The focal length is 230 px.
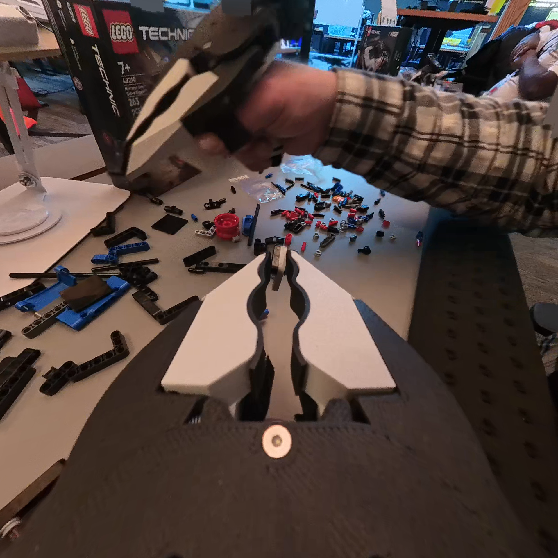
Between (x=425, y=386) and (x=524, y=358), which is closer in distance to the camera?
(x=425, y=386)

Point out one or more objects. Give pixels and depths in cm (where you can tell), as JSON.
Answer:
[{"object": "counter", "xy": [347, 286]}, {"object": "small lego plate", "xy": [278, 265], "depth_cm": 13.3}, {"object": "red wheel hub", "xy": [227, 225], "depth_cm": 29.0}]

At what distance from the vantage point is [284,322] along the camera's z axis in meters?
0.218

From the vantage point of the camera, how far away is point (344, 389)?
0.063 meters

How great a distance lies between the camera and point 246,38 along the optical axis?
155 millimetres

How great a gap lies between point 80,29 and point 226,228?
0.223 meters

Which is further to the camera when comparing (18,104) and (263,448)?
(18,104)

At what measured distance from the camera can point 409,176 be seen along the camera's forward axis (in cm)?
24.6

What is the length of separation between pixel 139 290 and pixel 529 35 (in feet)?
6.995

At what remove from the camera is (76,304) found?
0.664ft

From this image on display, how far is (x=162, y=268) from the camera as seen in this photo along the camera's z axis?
253mm

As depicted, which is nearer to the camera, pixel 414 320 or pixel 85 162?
pixel 414 320

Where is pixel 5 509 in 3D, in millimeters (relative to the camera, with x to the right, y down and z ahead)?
(-138, 117, 119)

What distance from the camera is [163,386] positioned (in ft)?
0.209

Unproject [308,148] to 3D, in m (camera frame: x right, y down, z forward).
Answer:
(0.030, -0.134, 0.240)

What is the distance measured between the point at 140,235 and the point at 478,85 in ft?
9.187

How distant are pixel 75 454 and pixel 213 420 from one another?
0.095 feet

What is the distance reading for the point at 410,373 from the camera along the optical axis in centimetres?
6.7
